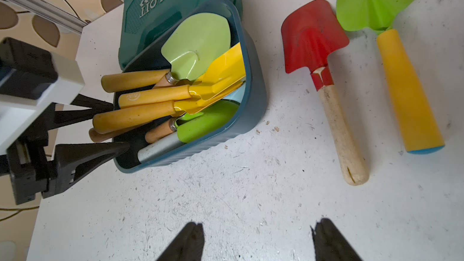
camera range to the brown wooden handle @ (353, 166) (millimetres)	178
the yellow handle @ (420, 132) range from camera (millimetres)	158
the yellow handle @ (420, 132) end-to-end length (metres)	0.100
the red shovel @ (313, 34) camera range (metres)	0.215
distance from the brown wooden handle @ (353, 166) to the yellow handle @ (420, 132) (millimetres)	56
